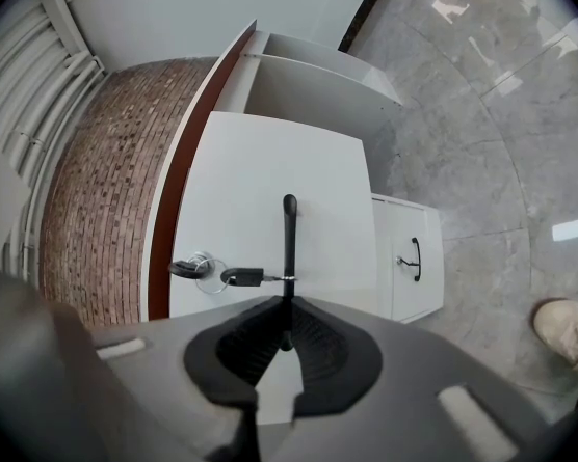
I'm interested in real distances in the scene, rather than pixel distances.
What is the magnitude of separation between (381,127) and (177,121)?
1330mm

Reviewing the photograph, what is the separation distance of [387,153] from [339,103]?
348 millimetres

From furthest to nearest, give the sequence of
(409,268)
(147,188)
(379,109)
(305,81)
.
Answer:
1. (147,188)
2. (379,109)
3. (305,81)
4. (409,268)

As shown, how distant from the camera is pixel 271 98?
1.875ft

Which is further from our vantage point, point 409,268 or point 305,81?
point 305,81

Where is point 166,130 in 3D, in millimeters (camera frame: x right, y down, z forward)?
(-857, -693, 804)

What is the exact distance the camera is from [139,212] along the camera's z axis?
717 millimetres

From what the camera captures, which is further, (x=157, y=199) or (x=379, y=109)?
(x=379, y=109)

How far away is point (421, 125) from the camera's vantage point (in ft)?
1.54

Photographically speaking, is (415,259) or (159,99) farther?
(159,99)

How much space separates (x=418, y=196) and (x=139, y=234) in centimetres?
140.9

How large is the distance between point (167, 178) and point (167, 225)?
76 millimetres

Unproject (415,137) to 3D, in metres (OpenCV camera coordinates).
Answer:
(0.554, -0.396, 0.511)

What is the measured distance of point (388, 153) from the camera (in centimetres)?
67.5

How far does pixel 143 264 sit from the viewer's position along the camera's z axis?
0.551 ft

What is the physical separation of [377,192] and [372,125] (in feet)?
1.21

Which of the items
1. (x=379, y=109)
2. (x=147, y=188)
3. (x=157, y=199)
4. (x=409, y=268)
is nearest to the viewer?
(x=157, y=199)

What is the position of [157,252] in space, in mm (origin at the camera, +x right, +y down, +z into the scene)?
(-193, 35, 191)

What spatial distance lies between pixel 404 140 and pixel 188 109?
0.83 meters

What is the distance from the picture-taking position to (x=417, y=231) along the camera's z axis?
15.55 inches

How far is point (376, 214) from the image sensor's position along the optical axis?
0.36 metres

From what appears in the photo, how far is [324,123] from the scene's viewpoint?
0.71 metres

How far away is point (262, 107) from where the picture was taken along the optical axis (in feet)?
2.05
